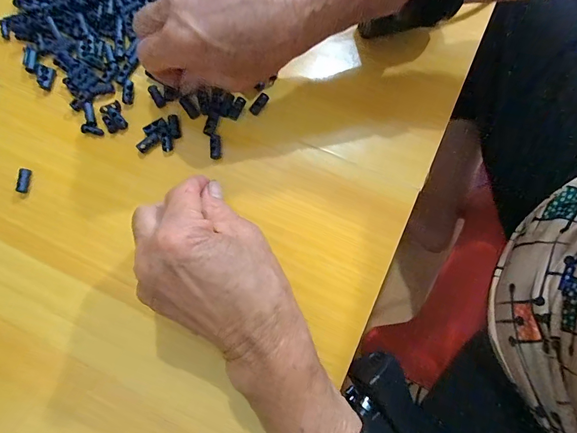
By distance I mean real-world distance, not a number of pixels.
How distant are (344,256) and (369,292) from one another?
31mm

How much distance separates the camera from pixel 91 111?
28.0cm

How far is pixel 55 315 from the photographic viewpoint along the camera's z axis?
25.0cm

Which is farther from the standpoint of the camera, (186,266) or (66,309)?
(66,309)

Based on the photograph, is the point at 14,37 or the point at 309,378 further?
the point at 14,37

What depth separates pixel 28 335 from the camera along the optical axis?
0.247 m

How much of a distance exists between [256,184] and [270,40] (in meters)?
0.101

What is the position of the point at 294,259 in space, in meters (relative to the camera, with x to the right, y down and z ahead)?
(0.005, 0.032, 0.254)

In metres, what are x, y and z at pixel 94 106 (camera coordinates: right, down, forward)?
(-0.158, -0.089, 0.282)

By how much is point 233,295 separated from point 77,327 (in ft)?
0.472

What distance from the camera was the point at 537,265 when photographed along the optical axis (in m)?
0.292

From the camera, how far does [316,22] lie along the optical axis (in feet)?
0.691

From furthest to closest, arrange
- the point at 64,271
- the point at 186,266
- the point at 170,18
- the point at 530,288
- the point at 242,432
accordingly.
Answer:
the point at 530,288 > the point at 64,271 > the point at 242,432 > the point at 170,18 > the point at 186,266

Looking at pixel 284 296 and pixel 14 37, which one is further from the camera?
pixel 14 37

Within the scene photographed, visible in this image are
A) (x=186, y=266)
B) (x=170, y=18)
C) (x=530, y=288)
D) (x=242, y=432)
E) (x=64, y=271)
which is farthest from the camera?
(x=530, y=288)

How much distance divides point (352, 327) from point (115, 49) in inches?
11.61

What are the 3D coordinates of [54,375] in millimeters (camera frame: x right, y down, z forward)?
(-162, 110, 239)

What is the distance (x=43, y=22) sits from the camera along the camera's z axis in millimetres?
299

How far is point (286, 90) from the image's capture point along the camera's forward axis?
28.3cm

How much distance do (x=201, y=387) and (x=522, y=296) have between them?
0.270 metres

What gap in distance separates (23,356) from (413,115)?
340 mm

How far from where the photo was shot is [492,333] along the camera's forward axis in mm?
322

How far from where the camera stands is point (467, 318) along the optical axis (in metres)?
0.455
